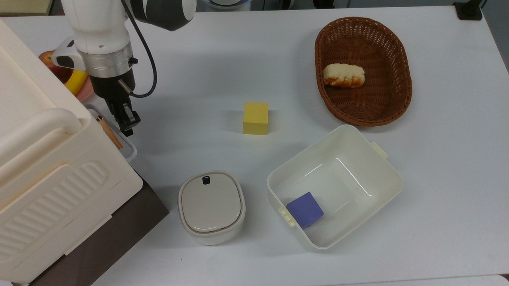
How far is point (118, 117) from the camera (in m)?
0.697
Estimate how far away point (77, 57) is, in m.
0.574
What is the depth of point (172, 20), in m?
0.579
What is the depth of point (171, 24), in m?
0.586
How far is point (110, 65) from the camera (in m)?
0.581
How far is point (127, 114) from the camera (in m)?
0.665
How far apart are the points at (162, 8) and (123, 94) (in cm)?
17.6
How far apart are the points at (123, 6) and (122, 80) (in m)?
0.129
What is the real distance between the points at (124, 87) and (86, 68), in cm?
7.0
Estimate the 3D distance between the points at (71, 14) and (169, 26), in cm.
14.8
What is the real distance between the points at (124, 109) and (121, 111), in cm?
1.1
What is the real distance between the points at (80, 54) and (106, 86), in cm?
6.9
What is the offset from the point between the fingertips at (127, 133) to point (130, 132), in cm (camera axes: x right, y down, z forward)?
1.2, -0.2, -1.8
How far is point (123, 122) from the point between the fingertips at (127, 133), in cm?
5.4
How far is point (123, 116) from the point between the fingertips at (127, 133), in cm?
6.8
